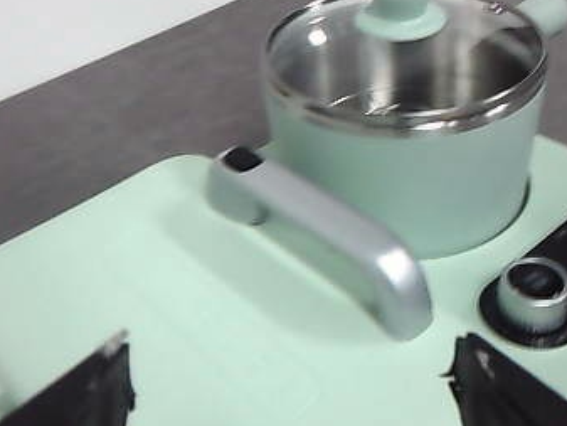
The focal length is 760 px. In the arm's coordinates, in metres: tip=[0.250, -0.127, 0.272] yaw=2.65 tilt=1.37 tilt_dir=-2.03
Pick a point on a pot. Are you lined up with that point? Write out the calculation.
Pot: at (401, 51)
Going straight down, the gripper lands: below the picture
Gap right in the picture ≈ 0.047 m
Gap up in the picture ≈ 0.304 m
Picture right, in the arm's axes = (cos(yaw), sin(yaw)) = (cos(2.65), sin(2.65)) = (-0.882, 0.472)
Picture up, in the arm's axes = (-sin(yaw), cos(yaw)) = (-0.472, -0.882)
Move = gap right × picture right + gap up × picture up = 0.047 × (-0.882, 0.472) + 0.304 × (-0.472, -0.882) = (-0.185, -0.246) m
New position = tip + move = (0.250, -0.127) + (-0.185, -0.246) = (0.065, -0.373) m
Distance to move = √((-0.185)² + (-0.246)²) = 0.308 m
Lined up (within 0.02 m)? 0.308 ≥ 0.02, so no
